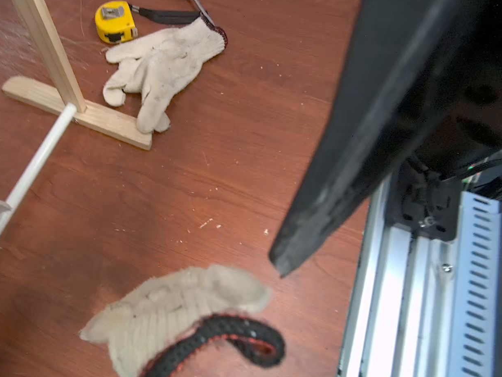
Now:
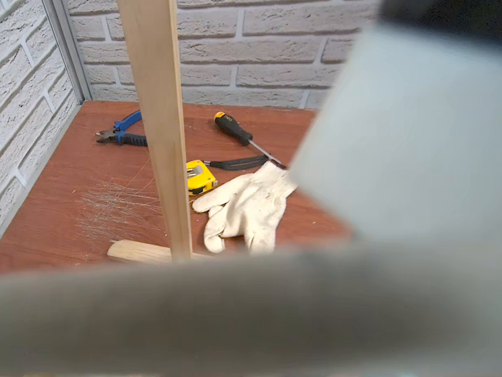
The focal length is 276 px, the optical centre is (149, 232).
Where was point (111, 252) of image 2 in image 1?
[6, 87]
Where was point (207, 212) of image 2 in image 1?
[118, 64]
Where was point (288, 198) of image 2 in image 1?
[206, 63]
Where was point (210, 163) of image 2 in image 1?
[139, 10]
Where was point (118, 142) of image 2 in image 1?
out of view
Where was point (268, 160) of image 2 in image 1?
[200, 16]
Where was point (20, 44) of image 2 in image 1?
out of view
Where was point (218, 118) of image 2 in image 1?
out of view
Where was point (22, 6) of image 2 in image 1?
out of view
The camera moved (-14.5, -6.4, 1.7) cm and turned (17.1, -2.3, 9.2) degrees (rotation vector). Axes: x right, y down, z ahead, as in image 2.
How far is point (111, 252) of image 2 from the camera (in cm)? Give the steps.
In image 1: (6, 87)
Lens distortion: small, but non-square pixels can throw off triangulation
Estimated depth ≈ 41.7 cm
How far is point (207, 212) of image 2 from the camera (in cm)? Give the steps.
In image 1: (118, 64)
Lens distortion: small, but non-square pixels can throw off triangulation
Estimated depth ≈ 43.8 cm
